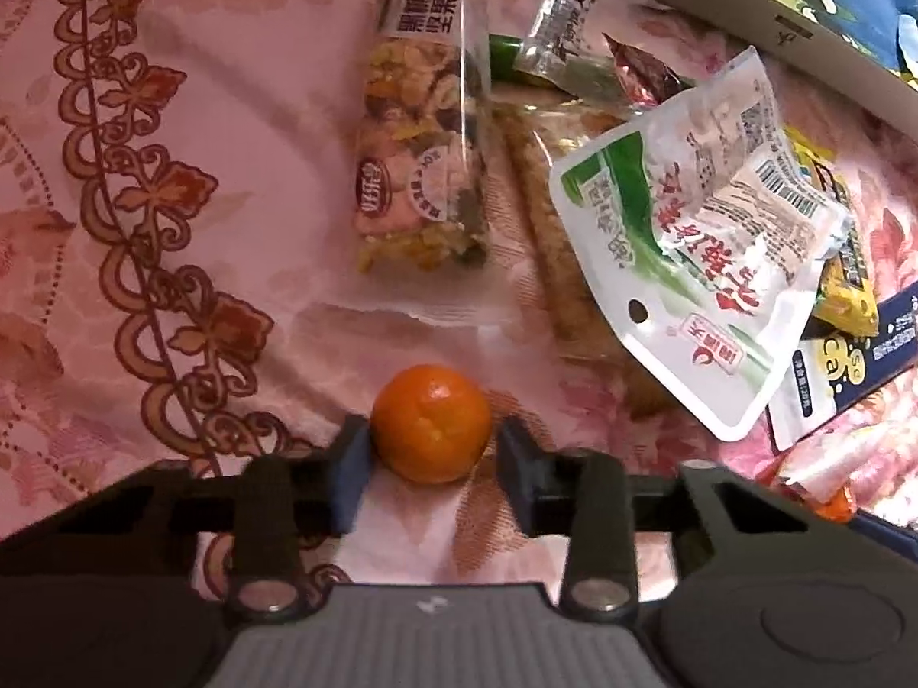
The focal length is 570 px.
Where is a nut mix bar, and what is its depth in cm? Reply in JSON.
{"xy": [420, 121], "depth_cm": 16.6}
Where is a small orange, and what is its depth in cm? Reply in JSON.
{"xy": [431, 424], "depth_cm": 14.8}
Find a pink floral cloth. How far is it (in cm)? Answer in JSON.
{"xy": [48, 144], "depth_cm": 16.5}
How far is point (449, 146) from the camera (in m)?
0.162
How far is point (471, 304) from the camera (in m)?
0.174
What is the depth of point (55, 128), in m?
0.167
